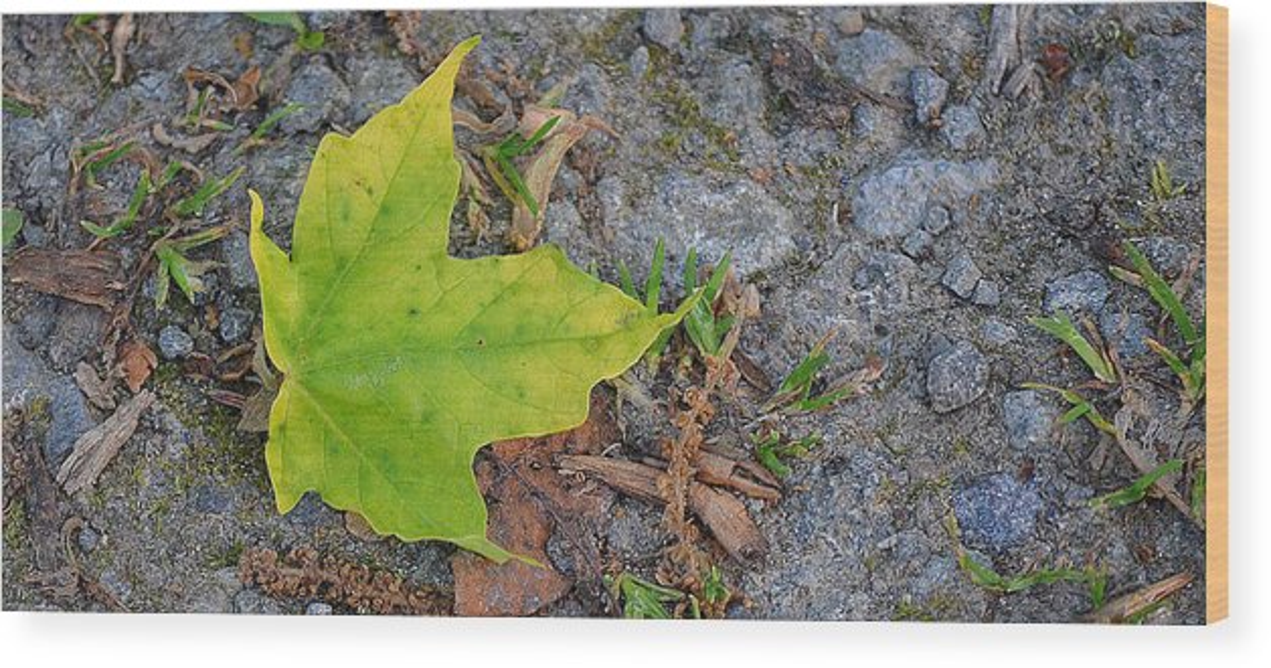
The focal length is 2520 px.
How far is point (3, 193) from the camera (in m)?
0.509
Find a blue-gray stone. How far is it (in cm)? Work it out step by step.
Position in the image: (996, 513)
Endpoints: (958, 521), (1041, 503)
Apparent span = √((1041 - 958)² + (521 - 503)²) = 85 px
True span ≈ 1.7 cm
Distance = focal length × true span / apparent span = 2520 × 1.7 / 85 = 50.4 cm
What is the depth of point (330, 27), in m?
0.511
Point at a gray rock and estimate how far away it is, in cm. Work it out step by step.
Position in the image: (703, 219)
Endpoints: (602, 203), (796, 233)
Apparent span = √((796 - 602)² + (233 - 203)²) = 196 px
True span ≈ 3.9 cm
Distance = focal length × true span / apparent span = 2520 × 3.9 / 196 = 50.1 cm
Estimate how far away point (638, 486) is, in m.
0.496
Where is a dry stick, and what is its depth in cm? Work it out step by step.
Position in the image: (102, 444)
Endpoints: (63, 488), (150, 391)
Apparent span = √((150 - 63)² + (488 - 391)²) = 130 px
True span ≈ 2.6 cm
Distance = focal length × true span / apparent span = 2520 × 2.6 / 130 = 50.4 cm
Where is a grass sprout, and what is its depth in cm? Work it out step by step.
Position in the image: (705, 306)
Endpoints: (695, 249), (711, 357)
Apparent span = √((711 - 695)² + (357 - 249)²) = 109 px
True span ≈ 2.1 cm
Distance = focal length × true span / apparent span = 2520 × 2.1 / 109 = 48.6 cm
